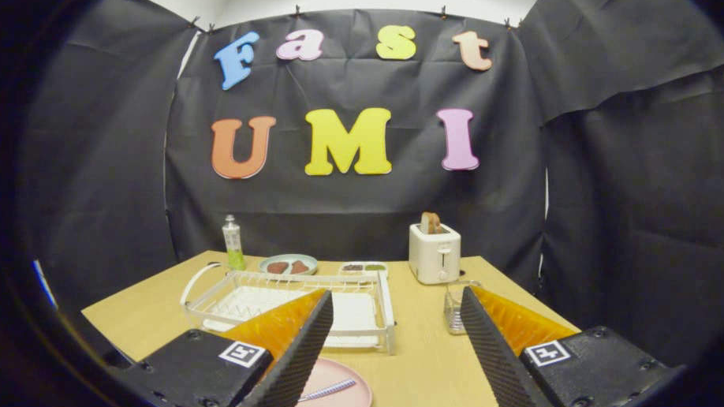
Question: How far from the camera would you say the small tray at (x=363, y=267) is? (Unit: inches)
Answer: about 32.3 in

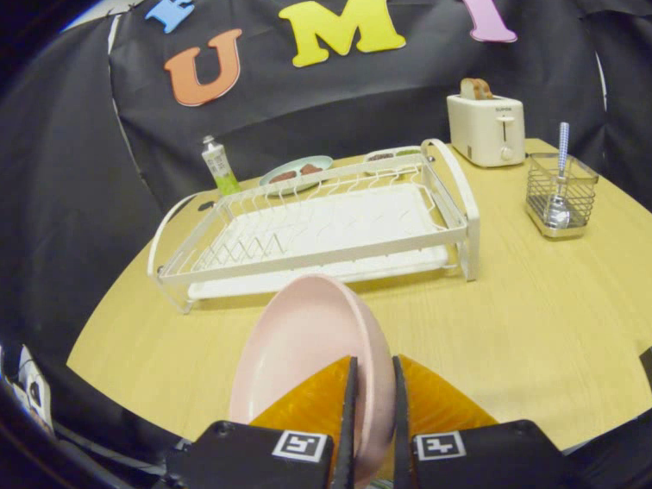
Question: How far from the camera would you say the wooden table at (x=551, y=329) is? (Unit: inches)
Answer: about 7.4 in

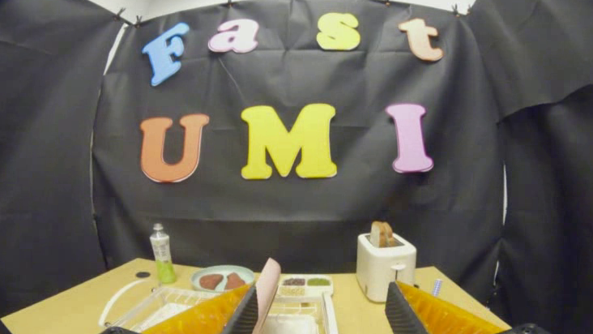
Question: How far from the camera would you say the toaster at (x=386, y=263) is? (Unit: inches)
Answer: about 21.5 in

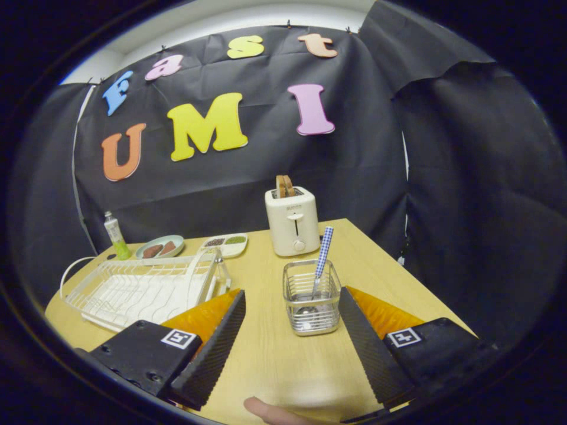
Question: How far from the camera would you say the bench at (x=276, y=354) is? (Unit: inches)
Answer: about 7.6 in

